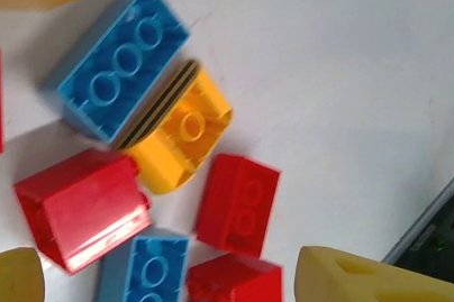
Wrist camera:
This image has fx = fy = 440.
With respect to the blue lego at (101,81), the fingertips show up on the right side of the frame.
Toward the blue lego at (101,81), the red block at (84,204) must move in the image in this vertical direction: up.
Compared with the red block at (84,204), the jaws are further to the right in the image.
